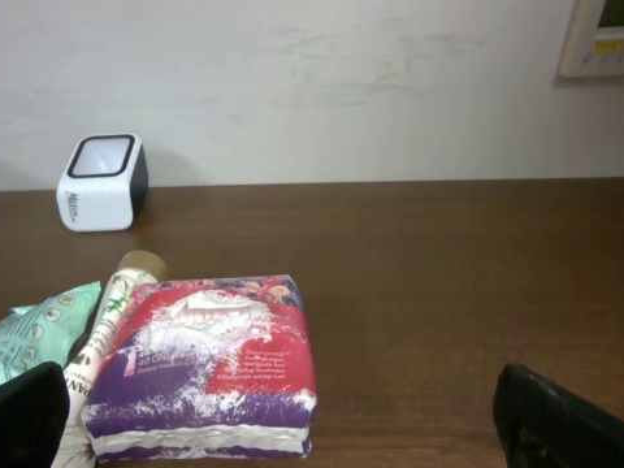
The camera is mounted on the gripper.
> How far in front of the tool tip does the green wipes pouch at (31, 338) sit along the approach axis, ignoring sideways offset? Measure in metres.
around 0.164 m
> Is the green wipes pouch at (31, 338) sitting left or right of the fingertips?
left
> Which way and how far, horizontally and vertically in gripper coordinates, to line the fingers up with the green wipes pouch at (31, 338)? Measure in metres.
0.172 m left, 0.119 m down
